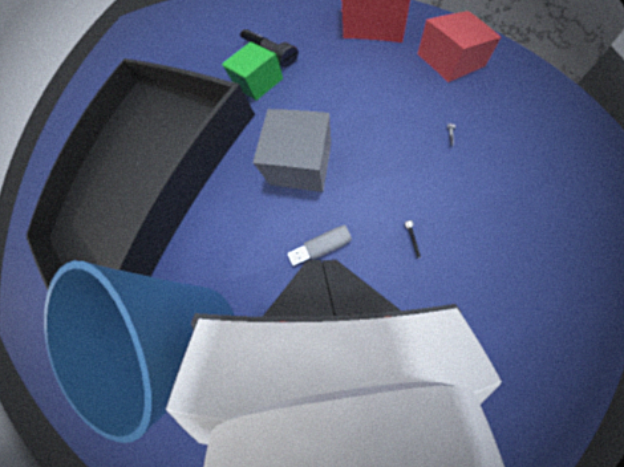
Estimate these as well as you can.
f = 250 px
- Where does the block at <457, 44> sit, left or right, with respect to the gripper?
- Right.
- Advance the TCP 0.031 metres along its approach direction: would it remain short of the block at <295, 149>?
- Yep.
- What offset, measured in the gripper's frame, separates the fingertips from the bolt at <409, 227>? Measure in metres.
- 0.063 metres to the right; 0.005 metres up; 0.035 metres forward.
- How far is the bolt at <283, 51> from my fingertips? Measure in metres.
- 0.180 metres.
